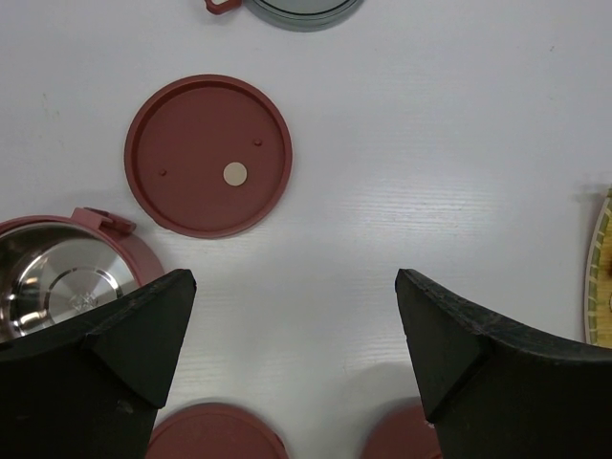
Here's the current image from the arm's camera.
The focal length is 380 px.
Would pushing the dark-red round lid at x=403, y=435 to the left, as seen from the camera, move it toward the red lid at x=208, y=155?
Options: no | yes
yes
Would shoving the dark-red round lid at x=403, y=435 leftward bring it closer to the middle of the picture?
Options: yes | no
yes
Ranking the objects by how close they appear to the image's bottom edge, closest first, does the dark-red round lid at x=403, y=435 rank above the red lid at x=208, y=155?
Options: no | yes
yes
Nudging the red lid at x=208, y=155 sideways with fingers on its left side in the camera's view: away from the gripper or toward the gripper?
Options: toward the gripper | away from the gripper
toward the gripper
